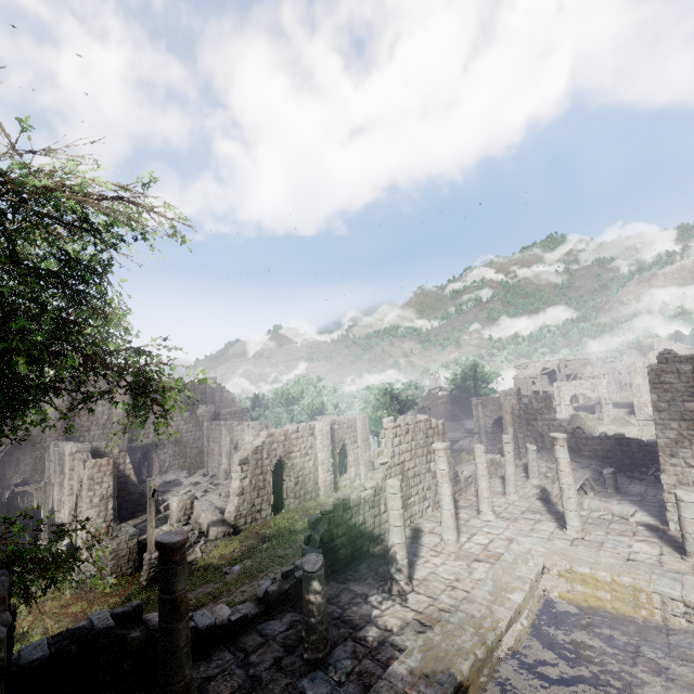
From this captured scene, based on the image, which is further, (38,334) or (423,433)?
(423,433)

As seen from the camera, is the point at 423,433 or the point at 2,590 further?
the point at 423,433

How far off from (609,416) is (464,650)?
6127cm

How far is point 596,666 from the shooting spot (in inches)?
318

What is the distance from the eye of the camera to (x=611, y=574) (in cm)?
1045

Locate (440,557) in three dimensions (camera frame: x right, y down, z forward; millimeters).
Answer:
(3510, 7892, 12984)

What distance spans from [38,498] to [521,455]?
1594 inches

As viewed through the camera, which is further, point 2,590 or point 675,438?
point 675,438

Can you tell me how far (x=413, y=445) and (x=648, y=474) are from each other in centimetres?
1464

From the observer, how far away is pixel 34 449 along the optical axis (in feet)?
99.7

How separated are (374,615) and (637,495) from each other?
16103mm

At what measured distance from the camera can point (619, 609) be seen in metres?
9.81

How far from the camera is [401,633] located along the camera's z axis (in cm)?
925

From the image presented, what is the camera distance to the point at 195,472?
4006 cm

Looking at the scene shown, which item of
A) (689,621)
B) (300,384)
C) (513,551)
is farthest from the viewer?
(300,384)

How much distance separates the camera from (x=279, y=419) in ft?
160

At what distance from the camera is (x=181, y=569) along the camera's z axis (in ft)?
21.9

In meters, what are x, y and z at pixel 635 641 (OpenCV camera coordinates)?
(7.22, 7.35, 8.66)

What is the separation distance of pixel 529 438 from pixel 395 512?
19.5 metres

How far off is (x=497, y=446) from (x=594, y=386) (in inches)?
1216

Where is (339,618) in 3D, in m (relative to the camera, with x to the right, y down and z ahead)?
(-0.20, 7.85, 10.03)

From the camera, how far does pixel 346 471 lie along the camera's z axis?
32812mm

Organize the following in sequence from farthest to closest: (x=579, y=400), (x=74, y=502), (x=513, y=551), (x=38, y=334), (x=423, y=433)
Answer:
(x=579, y=400)
(x=74, y=502)
(x=423, y=433)
(x=513, y=551)
(x=38, y=334)
